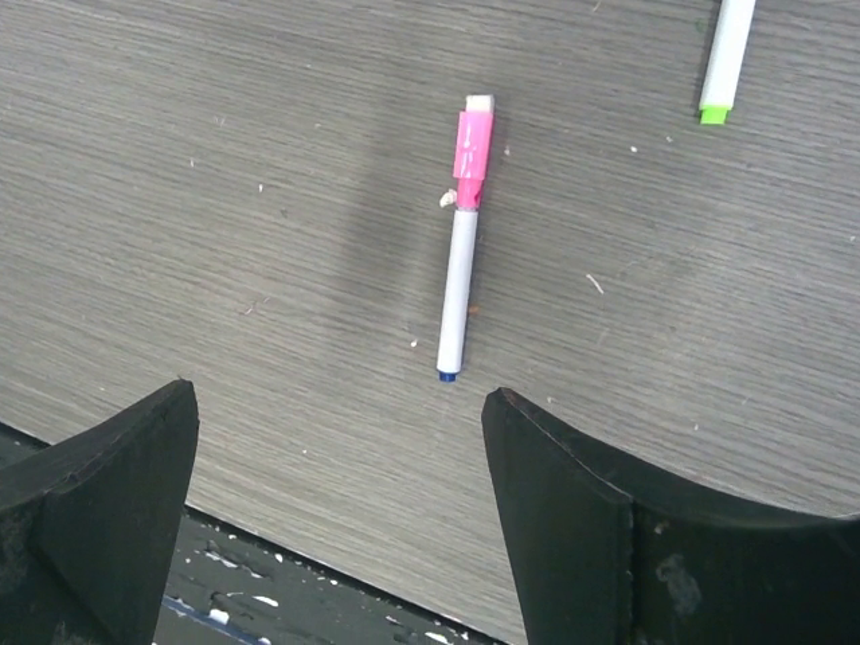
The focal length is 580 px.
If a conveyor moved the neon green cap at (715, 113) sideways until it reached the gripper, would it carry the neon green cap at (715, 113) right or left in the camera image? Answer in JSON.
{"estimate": "left"}
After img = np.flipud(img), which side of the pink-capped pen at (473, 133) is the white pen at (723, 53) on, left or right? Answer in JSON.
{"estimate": "right"}
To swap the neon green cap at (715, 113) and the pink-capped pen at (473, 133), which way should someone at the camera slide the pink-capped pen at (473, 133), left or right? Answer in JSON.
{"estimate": "right"}
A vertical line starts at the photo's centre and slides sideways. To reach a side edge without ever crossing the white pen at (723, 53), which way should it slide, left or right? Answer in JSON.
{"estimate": "left"}
